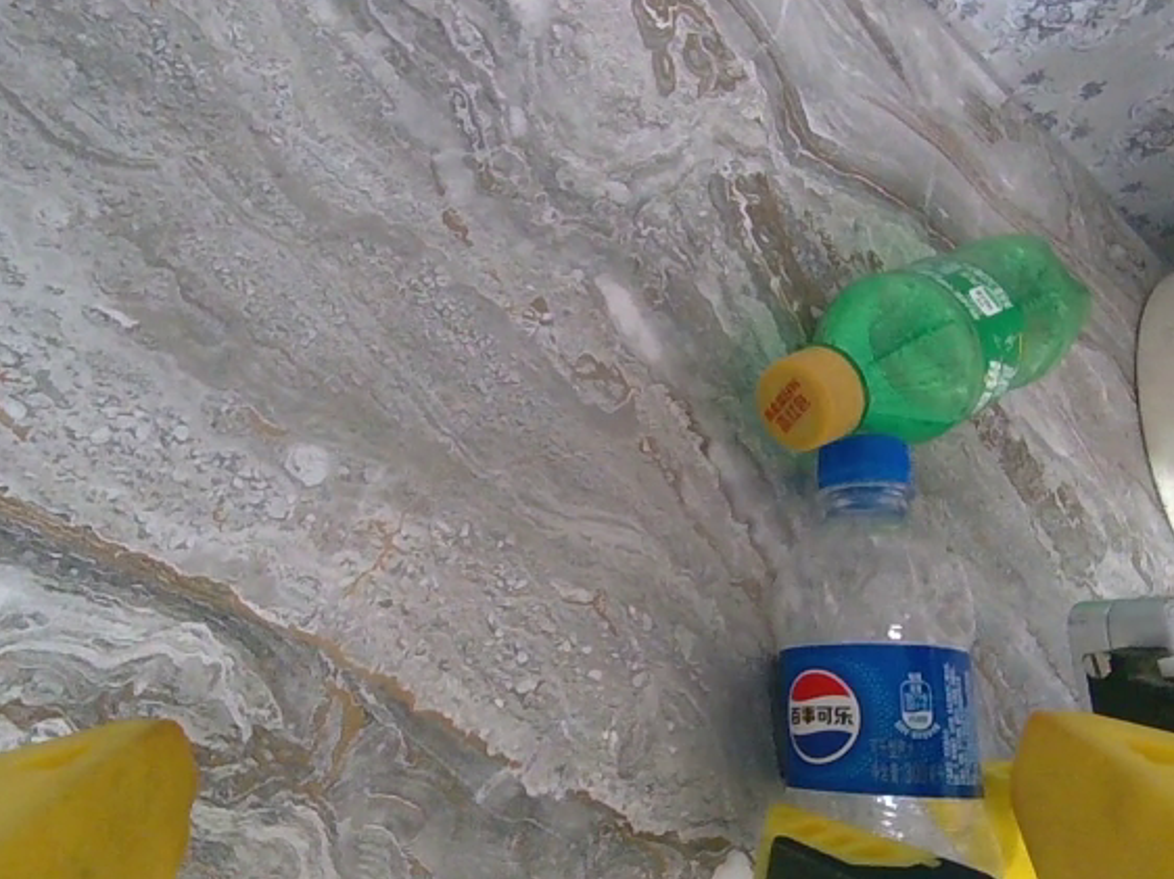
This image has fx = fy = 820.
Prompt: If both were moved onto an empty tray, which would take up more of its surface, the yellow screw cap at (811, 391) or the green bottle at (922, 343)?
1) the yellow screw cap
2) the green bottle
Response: 2)

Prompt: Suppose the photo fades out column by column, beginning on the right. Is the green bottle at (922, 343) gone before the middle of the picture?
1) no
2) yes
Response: 2)

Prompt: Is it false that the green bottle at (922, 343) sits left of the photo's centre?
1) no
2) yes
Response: 2)

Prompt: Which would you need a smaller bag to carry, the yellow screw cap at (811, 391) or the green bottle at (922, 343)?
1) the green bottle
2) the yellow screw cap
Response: 2)

